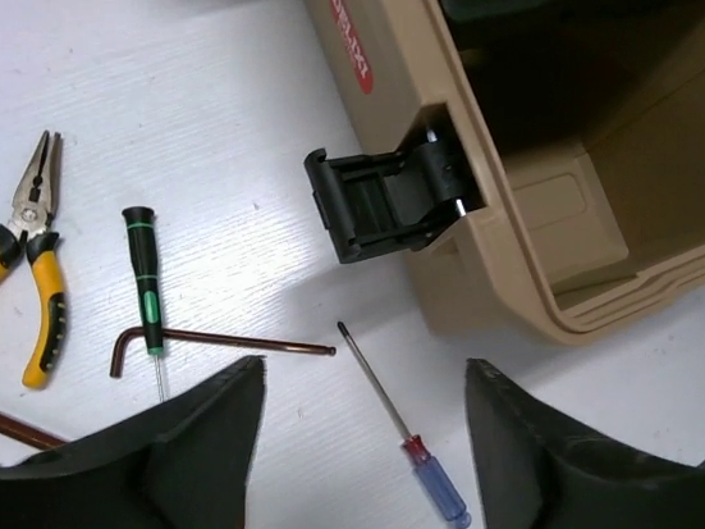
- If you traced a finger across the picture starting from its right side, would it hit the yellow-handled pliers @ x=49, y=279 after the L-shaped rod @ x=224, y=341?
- yes
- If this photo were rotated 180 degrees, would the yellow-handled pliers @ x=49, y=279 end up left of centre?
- no
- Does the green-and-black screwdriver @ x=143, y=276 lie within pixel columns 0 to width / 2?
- yes
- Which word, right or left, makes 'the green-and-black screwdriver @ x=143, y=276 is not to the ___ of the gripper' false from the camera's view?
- left
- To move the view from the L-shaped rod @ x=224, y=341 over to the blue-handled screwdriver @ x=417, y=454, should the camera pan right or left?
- right
